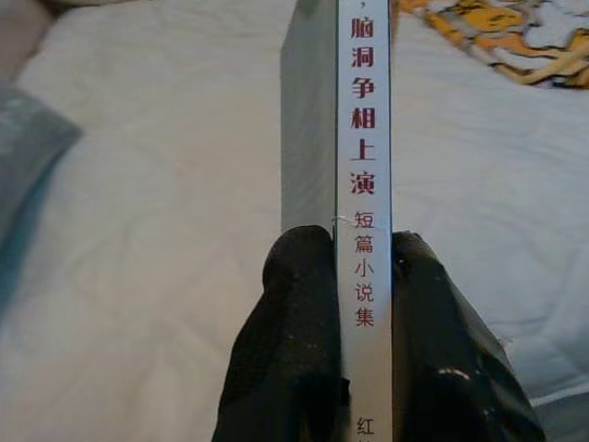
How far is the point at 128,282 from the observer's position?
37.4 centimetres

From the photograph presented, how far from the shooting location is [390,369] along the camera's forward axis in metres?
0.07

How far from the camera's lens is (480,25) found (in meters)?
0.68

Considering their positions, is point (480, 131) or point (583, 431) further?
point (480, 131)

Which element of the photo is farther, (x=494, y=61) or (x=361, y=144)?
(x=494, y=61)

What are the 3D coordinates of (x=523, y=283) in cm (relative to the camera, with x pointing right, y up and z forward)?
(18.4, -5.1, 34.8)

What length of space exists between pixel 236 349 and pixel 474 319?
0.04 meters

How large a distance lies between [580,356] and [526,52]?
43.2 centimetres

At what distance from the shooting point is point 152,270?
382 millimetres

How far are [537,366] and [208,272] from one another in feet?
0.88

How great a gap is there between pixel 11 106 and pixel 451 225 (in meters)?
0.45

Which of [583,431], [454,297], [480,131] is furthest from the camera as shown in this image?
[480,131]

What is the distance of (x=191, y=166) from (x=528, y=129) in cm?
37.2

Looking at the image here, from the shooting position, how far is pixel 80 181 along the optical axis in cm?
49.7

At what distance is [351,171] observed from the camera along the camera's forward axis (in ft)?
0.26

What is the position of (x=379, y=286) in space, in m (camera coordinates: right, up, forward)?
(0.015, -0.011, 0.076)

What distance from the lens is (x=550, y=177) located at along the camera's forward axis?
1.360 ft

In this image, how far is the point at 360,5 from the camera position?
8.4cm

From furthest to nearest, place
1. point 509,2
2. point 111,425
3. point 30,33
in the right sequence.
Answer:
point 30,33 → point 509,2 → point 111,425

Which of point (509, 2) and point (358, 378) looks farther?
point (509, 2)

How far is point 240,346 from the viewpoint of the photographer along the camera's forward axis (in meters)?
0.07

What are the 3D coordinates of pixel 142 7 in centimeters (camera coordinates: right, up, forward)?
(-34.4, 48.7, 102.4)

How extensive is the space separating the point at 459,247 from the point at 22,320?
1.174 feet
